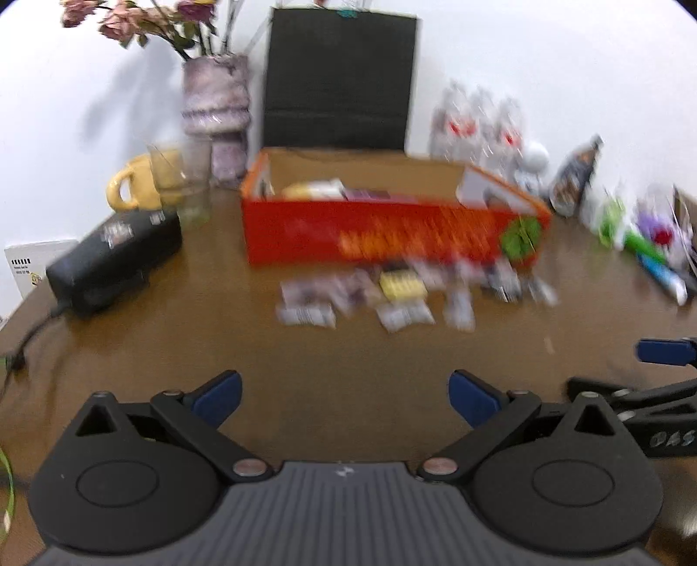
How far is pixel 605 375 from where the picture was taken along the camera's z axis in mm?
204

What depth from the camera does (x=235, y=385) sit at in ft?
0.420

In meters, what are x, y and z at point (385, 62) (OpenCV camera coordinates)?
(0.065, -0.386, 0.443)

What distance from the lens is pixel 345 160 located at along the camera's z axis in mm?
463

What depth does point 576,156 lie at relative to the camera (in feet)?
1.747

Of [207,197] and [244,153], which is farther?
[244,153]

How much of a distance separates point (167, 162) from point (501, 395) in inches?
15.09

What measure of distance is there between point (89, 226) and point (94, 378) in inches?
28.95

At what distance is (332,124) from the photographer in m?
0.503

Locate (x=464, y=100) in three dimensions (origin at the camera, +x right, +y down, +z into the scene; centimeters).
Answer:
(24.4, -39.9, 55.9)

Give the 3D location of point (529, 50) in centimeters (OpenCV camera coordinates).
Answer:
(41.1, -54.6, 49.0)

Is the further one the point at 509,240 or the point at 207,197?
the point at 207,197

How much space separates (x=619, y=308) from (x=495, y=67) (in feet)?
1.831

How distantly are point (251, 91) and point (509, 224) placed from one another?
0.527 meters

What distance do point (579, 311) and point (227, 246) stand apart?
382 millimetres

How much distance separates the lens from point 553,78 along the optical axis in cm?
52.3

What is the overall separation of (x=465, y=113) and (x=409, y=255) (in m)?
0.461

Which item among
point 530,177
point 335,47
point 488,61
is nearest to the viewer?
point 335,47

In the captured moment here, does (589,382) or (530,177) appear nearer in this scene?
(589,382)

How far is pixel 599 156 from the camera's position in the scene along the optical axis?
0.626m

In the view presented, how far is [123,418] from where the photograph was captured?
6.8cm

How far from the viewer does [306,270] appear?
0.300 m

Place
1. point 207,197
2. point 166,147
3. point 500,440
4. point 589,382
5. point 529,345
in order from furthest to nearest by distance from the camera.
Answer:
point 207,197, point 166,147, point 529,345, point 589,382, point 500,440
